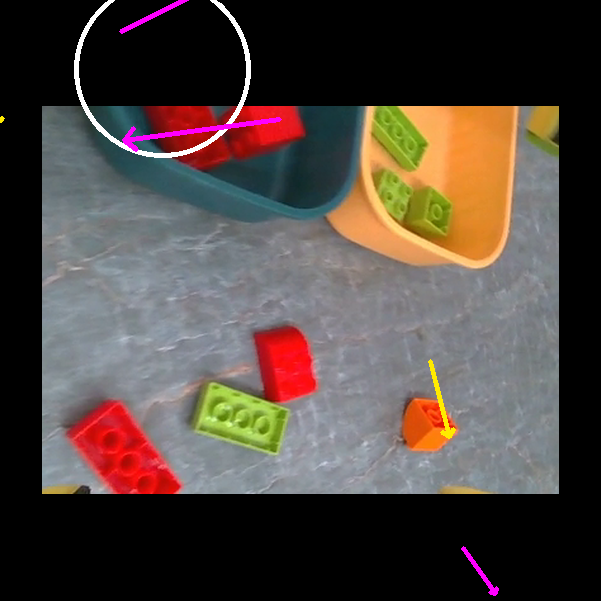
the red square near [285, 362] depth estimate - 0.33 m
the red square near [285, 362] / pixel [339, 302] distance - 0.08 m
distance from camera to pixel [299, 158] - 0.36 m
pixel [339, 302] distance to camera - 0.39 m
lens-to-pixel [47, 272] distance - 0.26 m
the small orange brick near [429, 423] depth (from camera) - 0.40 m
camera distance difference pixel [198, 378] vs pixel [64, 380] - 0.05 m
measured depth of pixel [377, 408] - 0.41 m
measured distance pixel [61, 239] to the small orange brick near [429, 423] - 0.30 m
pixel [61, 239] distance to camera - 0.27 m
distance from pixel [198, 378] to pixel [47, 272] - 0.11 m
